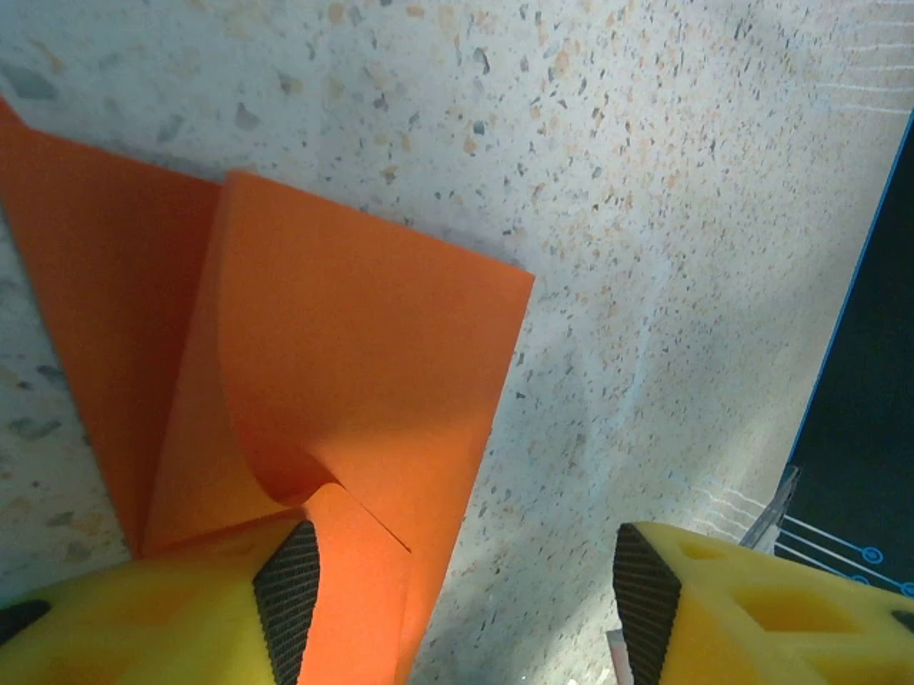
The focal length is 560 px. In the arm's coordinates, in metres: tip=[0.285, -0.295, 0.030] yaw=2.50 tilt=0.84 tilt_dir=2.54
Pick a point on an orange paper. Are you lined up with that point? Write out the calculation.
Orange paper: pixel (330, 373)
Going straight down, the gripper lands at: (383, 490)
Offset right in the image ≈ -0.008 m
Offset up in the image ≈ 0.029 m
Image right, in the arm's axes = (cos(yaw), sin(yaw)) = (cos(2.50), sin(2.50)) = (-0.801, 0.598)
Image up, in the arm's axes = (-sin(yaw), cos(yaw)) = (-0.598, -0.801)
Move = offset right × image right + offset up × image up = -0.008 × (-0.801, 0.598) + 0.029 × (-0.598, -0.801) = (-0.011, -0.028) m
Target = tip + move = (0.285, -0.295) + (-0.011, -0.028) = (0.274, -0.323) m
Length of the move = √((-0.011)² + (-0.028)²) = 0.030 m
Lined up (within 0.02 m)? 0.030 ≥ 0.02, so no
